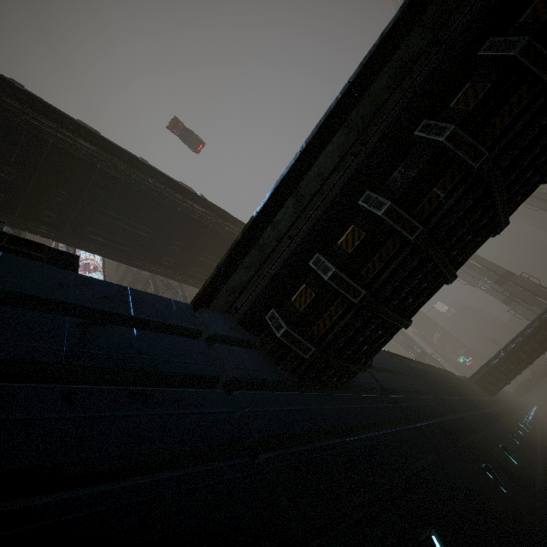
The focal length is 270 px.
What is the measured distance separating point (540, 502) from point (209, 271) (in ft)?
60.6

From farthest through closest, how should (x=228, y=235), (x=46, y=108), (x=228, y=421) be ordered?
(x=228, y=235)
(x=46, y=108)
(x=228, y=421)

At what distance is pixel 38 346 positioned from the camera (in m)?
2.65

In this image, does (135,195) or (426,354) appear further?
(426,354)

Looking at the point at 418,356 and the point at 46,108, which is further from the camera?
the point at 418,356

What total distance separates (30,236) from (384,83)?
135 feet

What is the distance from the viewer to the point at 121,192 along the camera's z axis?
45.0 feet

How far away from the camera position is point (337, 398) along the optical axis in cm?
572

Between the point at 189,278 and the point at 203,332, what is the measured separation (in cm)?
1436

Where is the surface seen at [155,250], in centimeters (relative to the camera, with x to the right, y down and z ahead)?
(-698, -135, 1625)

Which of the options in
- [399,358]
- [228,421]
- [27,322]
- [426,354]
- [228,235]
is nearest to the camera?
[27,322]

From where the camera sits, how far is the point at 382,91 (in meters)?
4.75

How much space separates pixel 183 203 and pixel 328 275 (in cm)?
1322

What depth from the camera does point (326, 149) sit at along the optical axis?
190 inches

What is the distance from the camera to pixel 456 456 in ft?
26.2

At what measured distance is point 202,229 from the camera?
16.9 meters

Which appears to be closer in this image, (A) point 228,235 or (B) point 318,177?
(B) point 318,177

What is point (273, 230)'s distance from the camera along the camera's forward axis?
533cm

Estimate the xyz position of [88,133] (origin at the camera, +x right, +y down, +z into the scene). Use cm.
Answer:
(-843, -636, 1245)

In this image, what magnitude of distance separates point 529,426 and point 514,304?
1995cm

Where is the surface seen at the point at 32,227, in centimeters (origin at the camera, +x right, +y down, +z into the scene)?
(-1160, -220, 1319)

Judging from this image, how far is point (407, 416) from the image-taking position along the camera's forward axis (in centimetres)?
760

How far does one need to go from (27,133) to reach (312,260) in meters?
13.3
